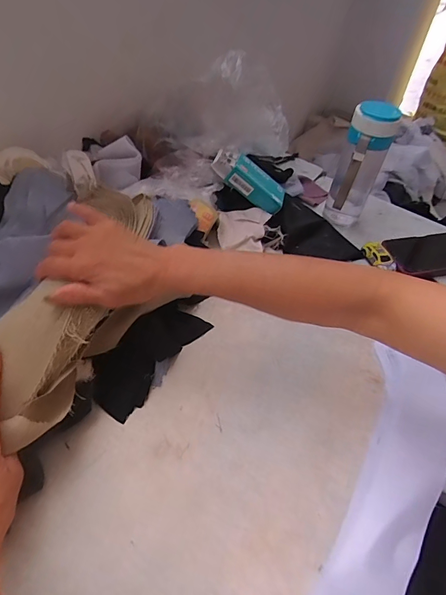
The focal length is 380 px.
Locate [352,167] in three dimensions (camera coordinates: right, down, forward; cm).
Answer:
(19.0, -19.1, 56.0)

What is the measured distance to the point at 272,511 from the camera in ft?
1.172

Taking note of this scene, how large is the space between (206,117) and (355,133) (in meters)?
0.255

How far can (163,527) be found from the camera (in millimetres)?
343

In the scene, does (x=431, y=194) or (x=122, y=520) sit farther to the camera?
(x=431, y=194)

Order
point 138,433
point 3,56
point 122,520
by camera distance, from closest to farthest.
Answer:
point 122,520 → point 138,433 → point 3,56

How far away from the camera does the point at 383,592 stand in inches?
11.98

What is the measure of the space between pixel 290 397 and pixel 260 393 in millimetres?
34

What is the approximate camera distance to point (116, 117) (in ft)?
2.229

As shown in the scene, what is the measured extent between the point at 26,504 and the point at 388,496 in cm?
33.3

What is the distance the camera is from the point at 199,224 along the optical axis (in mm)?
541

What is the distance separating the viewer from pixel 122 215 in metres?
0.468

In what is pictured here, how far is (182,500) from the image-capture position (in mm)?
358

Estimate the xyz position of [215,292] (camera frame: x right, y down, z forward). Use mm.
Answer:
(-7, -5, 383)

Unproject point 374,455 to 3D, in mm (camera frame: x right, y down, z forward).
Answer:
(154, 161, 387)

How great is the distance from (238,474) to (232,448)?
0.084 ft

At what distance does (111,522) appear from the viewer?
34.2cm

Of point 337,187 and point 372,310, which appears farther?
point 337,187

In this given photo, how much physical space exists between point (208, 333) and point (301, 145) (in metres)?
1.116

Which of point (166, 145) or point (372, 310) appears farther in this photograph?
point (166, 145)

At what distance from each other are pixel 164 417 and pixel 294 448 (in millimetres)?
140

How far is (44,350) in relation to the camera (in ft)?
1.123

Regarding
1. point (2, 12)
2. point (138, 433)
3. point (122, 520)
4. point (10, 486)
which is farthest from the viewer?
point (2, 12)
